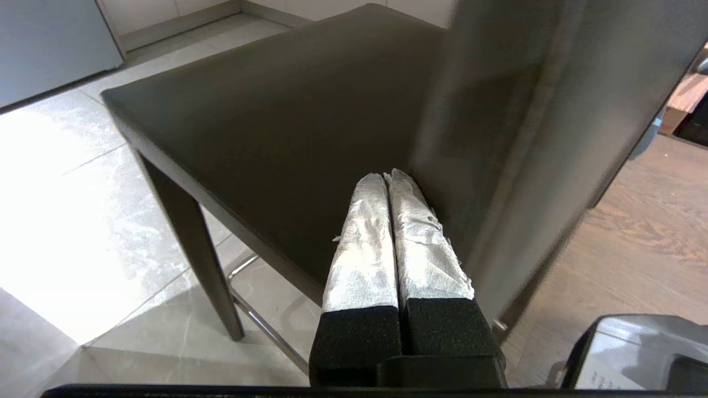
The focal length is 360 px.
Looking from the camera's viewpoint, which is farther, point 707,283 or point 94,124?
point 94,124

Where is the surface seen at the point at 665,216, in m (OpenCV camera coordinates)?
(0.932, 0.040, 1.063)

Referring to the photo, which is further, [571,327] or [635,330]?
[571,327]

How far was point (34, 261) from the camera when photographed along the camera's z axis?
894 millimetres

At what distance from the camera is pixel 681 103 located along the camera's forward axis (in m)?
1.172

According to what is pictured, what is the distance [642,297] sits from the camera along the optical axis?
864 mm

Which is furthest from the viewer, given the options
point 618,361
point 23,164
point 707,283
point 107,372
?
point 23,164

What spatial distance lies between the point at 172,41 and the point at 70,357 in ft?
5.087

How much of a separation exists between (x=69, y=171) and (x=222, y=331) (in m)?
0.815

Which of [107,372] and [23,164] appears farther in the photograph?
[23,164]

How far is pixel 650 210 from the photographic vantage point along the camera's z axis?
3.547ft

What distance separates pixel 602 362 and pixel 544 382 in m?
0.243

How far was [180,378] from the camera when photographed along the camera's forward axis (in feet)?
2.365

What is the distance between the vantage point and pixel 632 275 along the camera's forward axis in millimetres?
911

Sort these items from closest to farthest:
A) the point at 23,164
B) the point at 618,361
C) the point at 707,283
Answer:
the point at 618,361 → the point at 707,283 → the point at 23,164

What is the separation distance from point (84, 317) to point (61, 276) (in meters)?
0.154

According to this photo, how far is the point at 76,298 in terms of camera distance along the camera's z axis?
82.2cm

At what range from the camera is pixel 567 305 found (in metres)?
0.845

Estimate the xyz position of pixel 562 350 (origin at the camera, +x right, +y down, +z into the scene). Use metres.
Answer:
(0.450, 0.317, 0.769)

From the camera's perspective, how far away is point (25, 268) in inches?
34.54

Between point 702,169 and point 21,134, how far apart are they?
2.385 meters

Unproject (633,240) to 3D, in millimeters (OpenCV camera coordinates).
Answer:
(783, 103, 996)

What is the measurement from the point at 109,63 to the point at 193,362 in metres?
1.388
